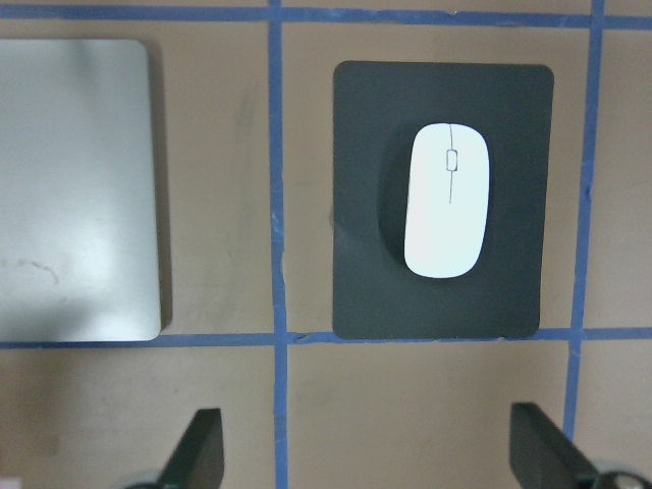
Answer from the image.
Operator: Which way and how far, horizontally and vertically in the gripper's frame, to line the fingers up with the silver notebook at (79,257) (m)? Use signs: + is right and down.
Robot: (-0.194, -0.032)
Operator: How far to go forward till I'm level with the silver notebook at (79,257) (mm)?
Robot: 188
